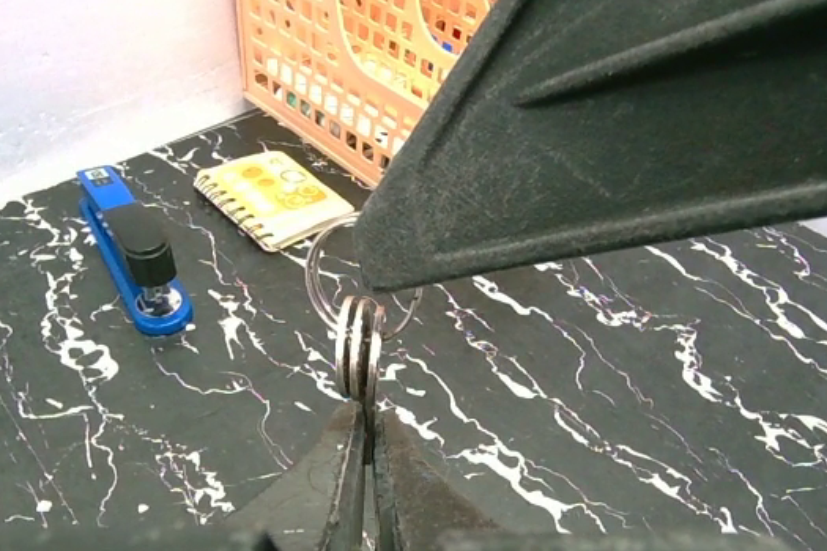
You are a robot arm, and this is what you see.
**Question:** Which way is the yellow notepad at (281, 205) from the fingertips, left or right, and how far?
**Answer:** 7.2 centimeters to the left

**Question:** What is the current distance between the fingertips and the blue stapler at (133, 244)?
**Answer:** ~26.1 centimeters

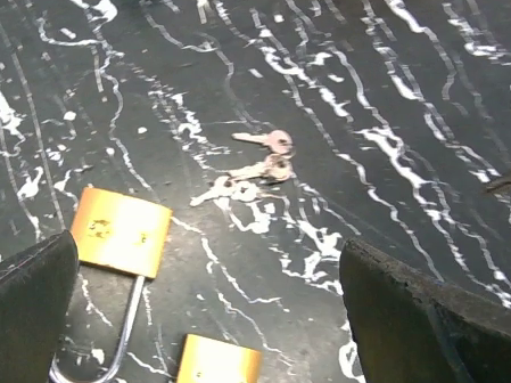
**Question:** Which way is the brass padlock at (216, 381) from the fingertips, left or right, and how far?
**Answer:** 0.6 centimeters to the right

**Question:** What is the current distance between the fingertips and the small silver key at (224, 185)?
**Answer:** ~16.3 centimeters

